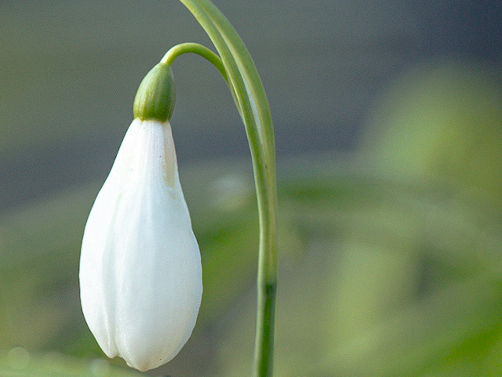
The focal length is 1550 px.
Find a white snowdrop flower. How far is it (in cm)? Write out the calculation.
Pixel: (141, 241)
Edge pixels: (137, 370), (150, 71)
Span in the image = sqrt((150 - 137)^2 + (370 - 71)^2) = 299 px
Actual span: about 2.8 cm
Distance from the camera = focal length * actual span / span in the image = 1550 * 2.8 / 299 = 14.5 cm
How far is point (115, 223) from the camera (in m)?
0.148
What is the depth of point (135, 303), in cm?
14.6
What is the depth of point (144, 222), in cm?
14.7
